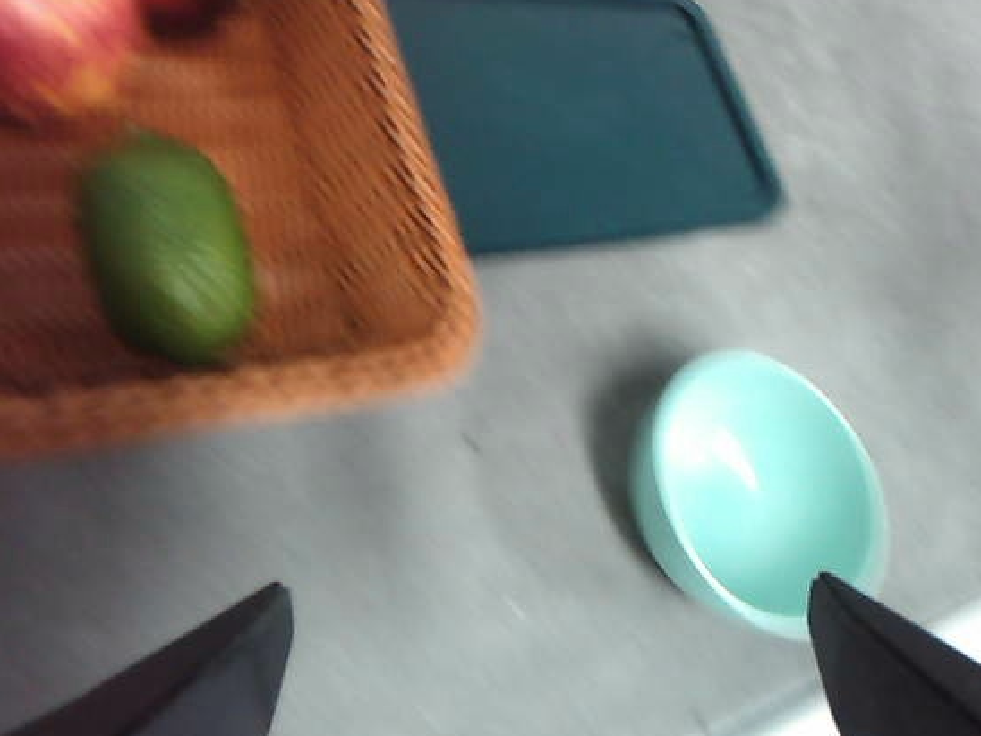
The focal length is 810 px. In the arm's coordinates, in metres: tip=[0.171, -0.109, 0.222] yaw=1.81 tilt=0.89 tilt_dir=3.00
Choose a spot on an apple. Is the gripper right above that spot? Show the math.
Apple: pixel (40, 49)
Going straight down, the gripper lands at: (320, 721)
Error right in the image ≈ -0.126 m
Error up in the image ≈ 0.195 m
Image right, in the arm's axes = (cos(yaw), sin(yaw)) = (cos(1.81), sin(1.81)) = (-0.237, 0.972)
Image up, in the arm's axes = (-sin(yaw), cos(yaw)) = (-0.972, -0.237)
Move = error right * image right + error up * image up = -0.126 * (-0.237, 0.972) + 0.195 * (-0.972, -0.237) = (-0.160, -0.169) m
New position = tip + move = (0.171, -0.109) + (-0.160, -0.169) = (0.011, -0.278) m
Length of the move = sqrt((-0.160)^2 + (-0.169)^2) = 0.233 m
Lined up (within 0.02 m)? 0.233 >= 0.02, so no
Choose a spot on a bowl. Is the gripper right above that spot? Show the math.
Bowl: pixel (765, 486)
Going straight down, the gripper lands at: (320, 721)
Error right in the image ≈ 0.207 m
Error up in the image ≈ 0.116 m
Image right, in the arm's axes = (cos(yaw), sin(yaw)) = (cos(1.81), sin(1.81)) = (-0.237, 0.972)
Image up, in the arm's axes = (-sin(yaw), cos(yaw)) = (-0.972, -0.237)
Move = error right * image right + error up * image up = 0.207 * (-0.237, 0.972) + 0.116 * (-0.972, -0.237) = (-0.162, 0.174) m
New position = tip + move = (0.171, -0.109) + (-0.162, 0.174) = (0.009, 0.065) m
Length of the move = sqrt((-0.162)^2 + 0.174^2) = 0.238 m
Lined up (within 0.02 m)? 0.238 >= 0.02, so no
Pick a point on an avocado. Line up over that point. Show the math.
Avocado: pixel (170, 248)
Going straight down, the gripper lands at: (320, 721)
Error right in the image ≈ -0.075 m
Error up in the image ≈ 0.135 m
Image right, in the arm's axes = (cos(yaw), sin(yaw)) = (cos(1.81), sin(1.81)) = (-0.237, 0.972)
Image up, in the arm's axes = (-sin(yaw), cos(yaw)) = (-0.972, -0.237)
Move = error right * image right + error up * image up = -0.075 * (-0.237, 0.972) + 0.135 * (-0.972, -0.237) = (-0.113, -0.105) m
New position = tip + move = (0.171, -0.109) + (-0.113, -0.105) = (0.058, -0.214) m
Length of the move = sqrt((-0.113)^2 + (-0.105)^2) = 0.154 m
Lined up before the move (within 0.02 m)? 0.154 >= 0.02, so no
